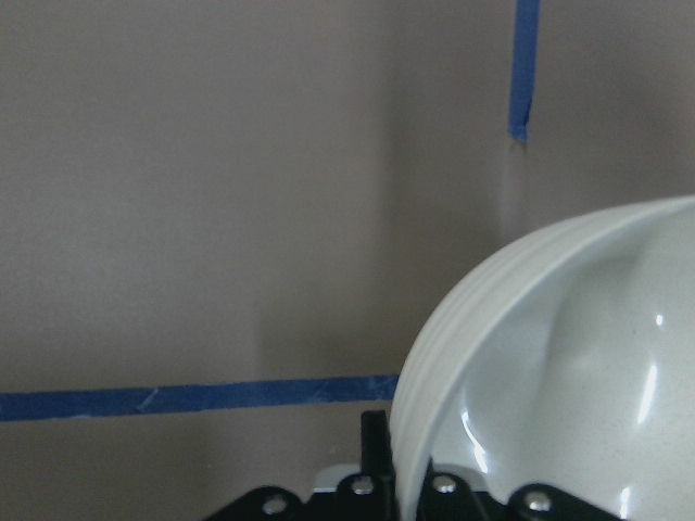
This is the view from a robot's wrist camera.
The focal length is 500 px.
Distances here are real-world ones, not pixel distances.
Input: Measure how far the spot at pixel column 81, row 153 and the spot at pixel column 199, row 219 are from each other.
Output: 4.3 cm
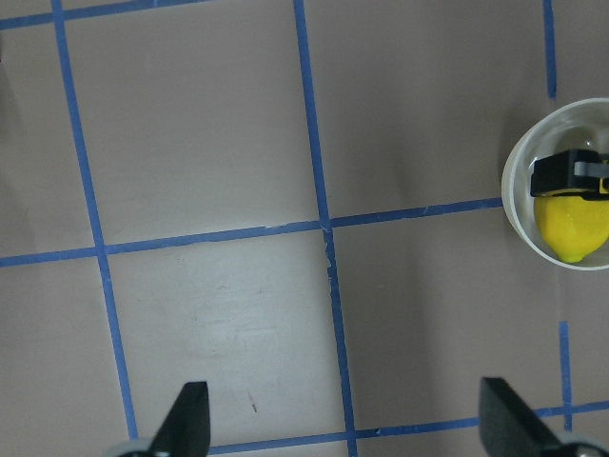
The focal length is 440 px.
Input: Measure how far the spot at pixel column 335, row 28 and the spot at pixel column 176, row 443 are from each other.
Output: 41.4 cm
